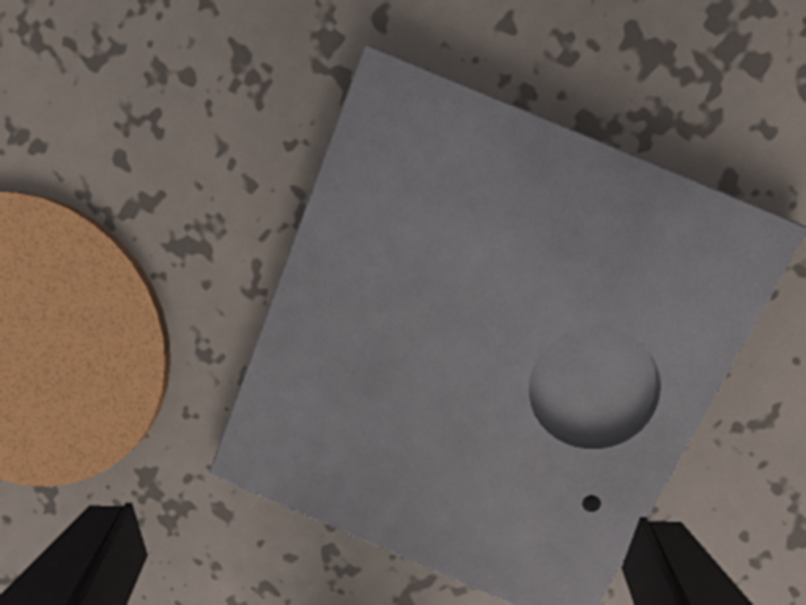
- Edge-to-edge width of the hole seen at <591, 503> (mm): 6
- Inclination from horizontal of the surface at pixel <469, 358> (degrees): 0
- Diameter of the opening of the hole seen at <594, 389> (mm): 37
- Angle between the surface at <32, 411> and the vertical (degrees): 90
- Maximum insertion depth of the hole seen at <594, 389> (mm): 4
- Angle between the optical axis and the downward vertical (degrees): 12
